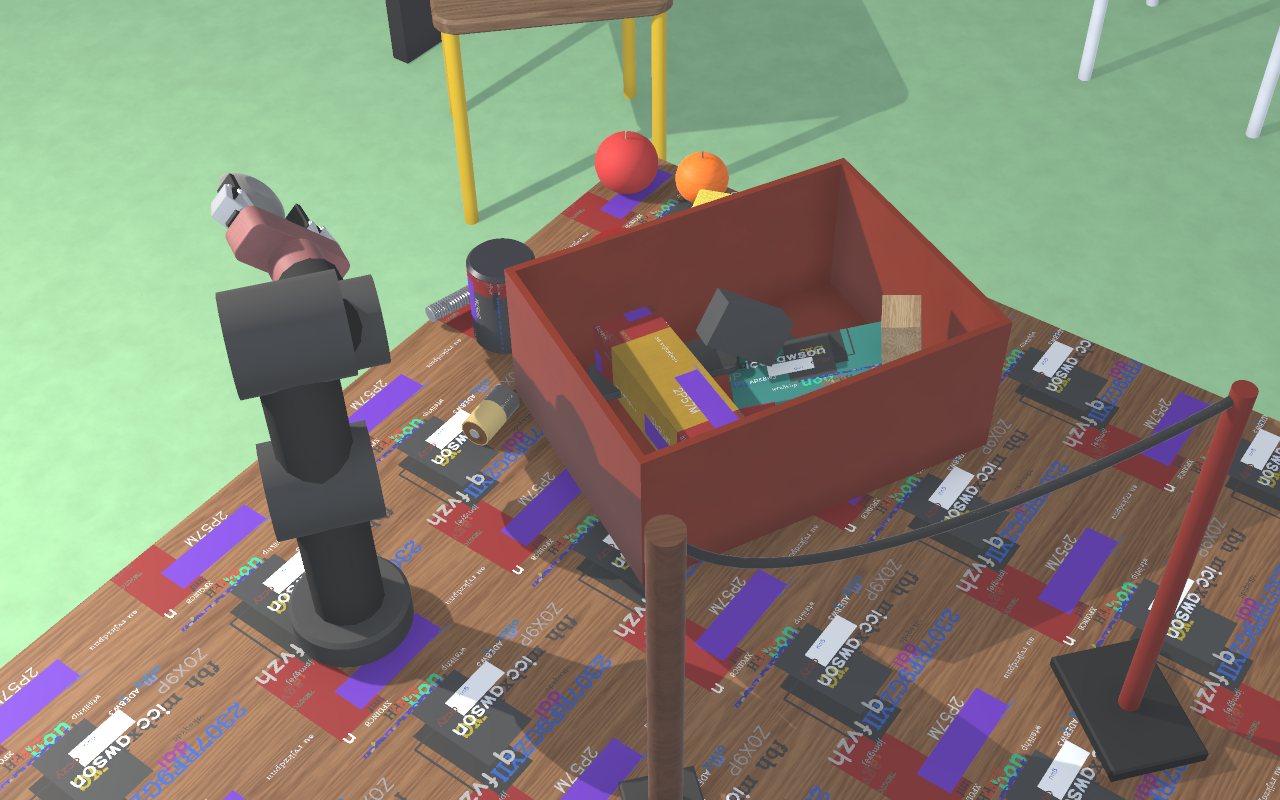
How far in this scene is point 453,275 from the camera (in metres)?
2.959

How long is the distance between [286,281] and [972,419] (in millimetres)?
716

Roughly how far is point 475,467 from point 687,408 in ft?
0.799

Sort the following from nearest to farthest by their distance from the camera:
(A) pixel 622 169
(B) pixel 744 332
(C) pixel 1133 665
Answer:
(C) pixel 1133 665, (B) pixel 744 332, (A) pixel 622 169

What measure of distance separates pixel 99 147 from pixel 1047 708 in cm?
255.7

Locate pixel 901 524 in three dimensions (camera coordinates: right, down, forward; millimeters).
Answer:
(258, 123, 1521)

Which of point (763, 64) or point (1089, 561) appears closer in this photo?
point (1089, 561)

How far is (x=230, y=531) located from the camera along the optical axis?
152.5 centimetres

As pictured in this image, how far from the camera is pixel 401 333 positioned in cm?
284.3

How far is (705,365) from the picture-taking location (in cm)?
157.8

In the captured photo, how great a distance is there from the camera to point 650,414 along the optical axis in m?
1.513

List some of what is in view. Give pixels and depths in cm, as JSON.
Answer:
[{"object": "block", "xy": [900, 326], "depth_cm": 150.8}]

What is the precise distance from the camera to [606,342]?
156.4 centimetres

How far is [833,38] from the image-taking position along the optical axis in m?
3.539

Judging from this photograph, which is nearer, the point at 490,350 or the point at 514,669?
the point at 514,669

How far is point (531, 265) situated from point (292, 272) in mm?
236

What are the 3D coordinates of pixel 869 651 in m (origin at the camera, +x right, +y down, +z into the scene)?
(0.210, 0.231, 1.414)

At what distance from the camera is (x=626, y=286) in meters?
1.627
